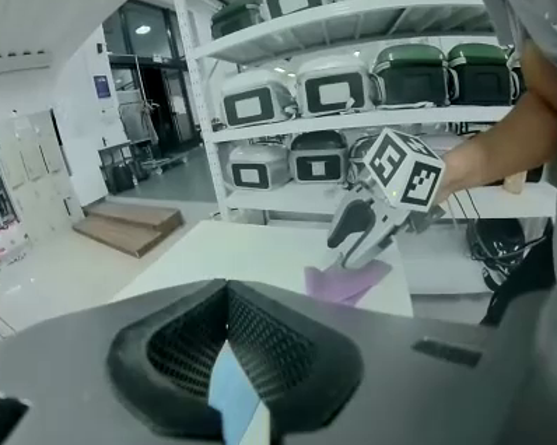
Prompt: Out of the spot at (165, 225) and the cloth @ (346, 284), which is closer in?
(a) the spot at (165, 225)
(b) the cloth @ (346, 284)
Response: (b) the cloth @ (346, 284)

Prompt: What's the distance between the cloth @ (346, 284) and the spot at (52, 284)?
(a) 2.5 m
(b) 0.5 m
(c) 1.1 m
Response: (a) 2.5 m

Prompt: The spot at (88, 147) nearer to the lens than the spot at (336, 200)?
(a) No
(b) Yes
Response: (a) No

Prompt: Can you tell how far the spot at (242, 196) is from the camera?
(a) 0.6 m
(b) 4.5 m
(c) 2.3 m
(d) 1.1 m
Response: (d) 1.1 m

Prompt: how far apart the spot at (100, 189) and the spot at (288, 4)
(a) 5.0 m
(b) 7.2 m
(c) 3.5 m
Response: (c) 3.5 m

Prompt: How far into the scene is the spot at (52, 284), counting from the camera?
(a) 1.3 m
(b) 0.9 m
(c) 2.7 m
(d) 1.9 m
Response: (a) 1.3 m

